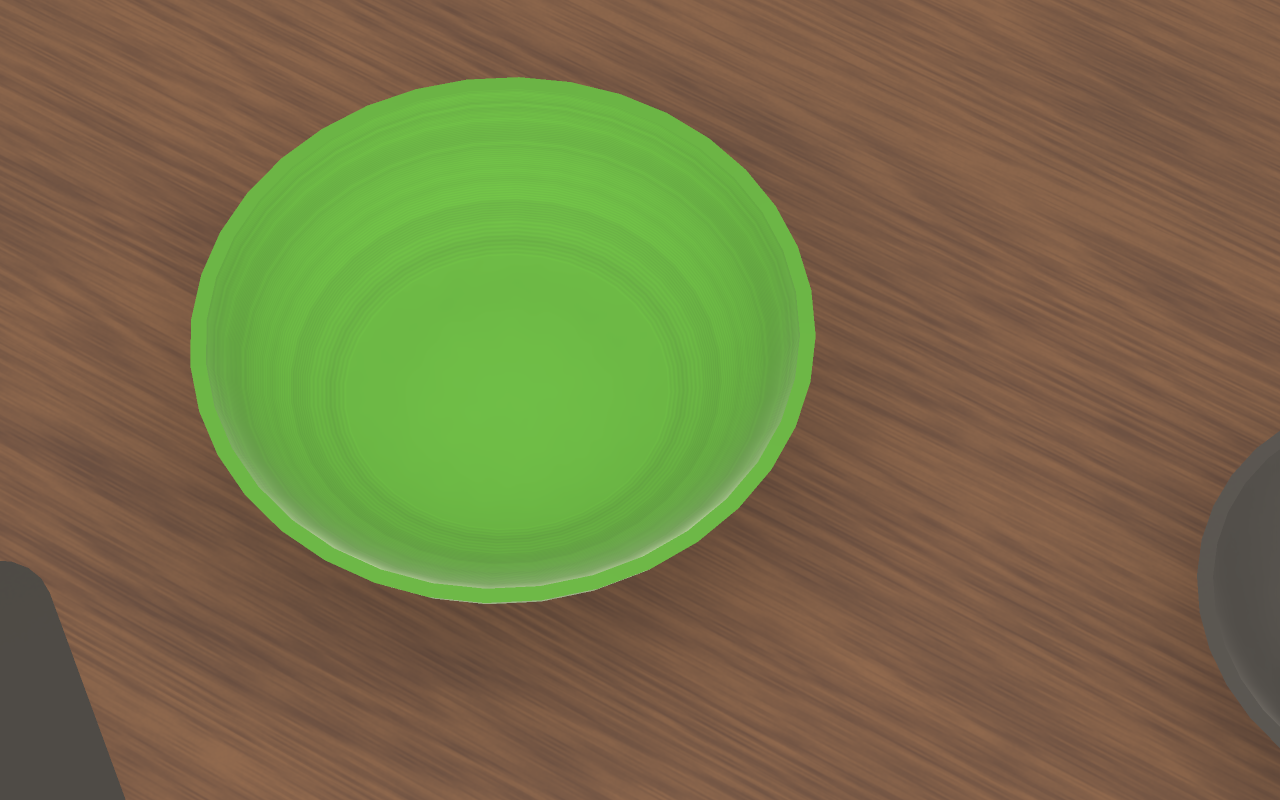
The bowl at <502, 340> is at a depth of 0.695 m.
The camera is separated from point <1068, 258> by 0.709 m.
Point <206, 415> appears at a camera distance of 0.660 m.
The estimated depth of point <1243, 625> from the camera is 0.654 m.
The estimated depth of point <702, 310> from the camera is 0.693 m.
